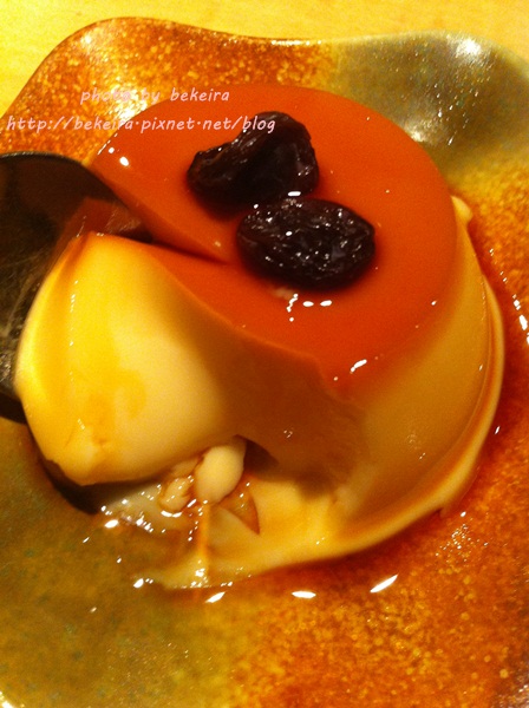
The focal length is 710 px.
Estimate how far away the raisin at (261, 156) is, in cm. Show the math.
Edge pixels: (186, 180), (312, 146)
Real size ≈ 2.0 cm
Size in the image = sqrt((312 - 186)^2 + (180 - 146)^2) = 131 px
Distance = focal length * real size / size in the image = 710 * 2.0 / 131 = 10.8 cm
